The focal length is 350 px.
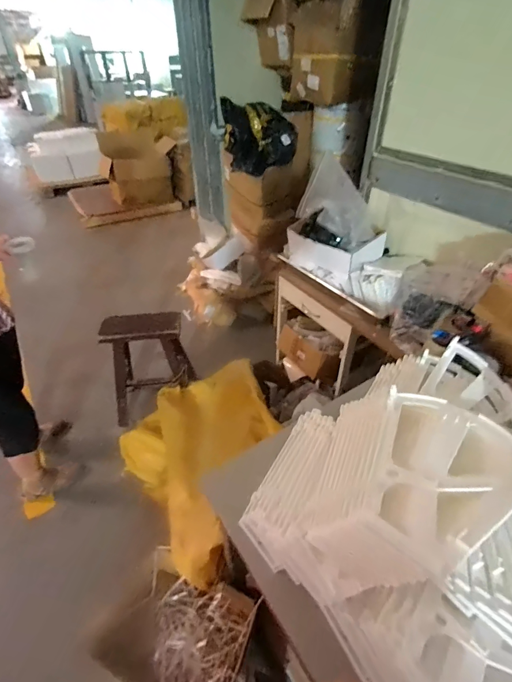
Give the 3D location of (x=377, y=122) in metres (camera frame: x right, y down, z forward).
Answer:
(0.414, -0.743, 1.190)

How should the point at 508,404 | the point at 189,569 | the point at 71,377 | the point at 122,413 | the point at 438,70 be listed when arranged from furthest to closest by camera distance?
1. the point at 71,377
2. the point at 122,413
3. the point at 438,70
4. the point at 189,569
5. the point at 508,404

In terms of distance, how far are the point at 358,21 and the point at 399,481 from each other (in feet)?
7.377

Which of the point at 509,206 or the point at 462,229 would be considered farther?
the point at 462,229

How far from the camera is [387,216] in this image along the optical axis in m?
1.290

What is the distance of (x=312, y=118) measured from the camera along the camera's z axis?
2.123 meters

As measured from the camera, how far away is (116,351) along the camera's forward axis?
4.994 feet

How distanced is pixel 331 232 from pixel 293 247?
0.144 meters

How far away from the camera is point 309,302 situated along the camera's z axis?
4.322ft

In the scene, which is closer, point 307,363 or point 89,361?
point 307,363

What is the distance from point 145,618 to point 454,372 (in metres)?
0.979

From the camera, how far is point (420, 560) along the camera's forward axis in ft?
1.222

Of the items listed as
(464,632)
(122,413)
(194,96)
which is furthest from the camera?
(194,96)

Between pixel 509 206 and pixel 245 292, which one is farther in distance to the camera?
pixel 245 292

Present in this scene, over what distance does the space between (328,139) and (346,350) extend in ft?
4.857

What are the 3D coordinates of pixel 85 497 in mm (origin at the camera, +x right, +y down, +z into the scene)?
(-803, 738, 1647)

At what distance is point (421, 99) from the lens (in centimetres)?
110.3

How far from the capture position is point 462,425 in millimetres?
500

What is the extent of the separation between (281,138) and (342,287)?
52.05 inches

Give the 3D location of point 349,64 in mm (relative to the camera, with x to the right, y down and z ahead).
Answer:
(478, -1410, 1787)

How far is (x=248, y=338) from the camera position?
195.2 centimetres

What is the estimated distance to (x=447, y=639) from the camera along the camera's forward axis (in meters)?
0.420

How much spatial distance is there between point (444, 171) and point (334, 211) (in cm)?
34.8
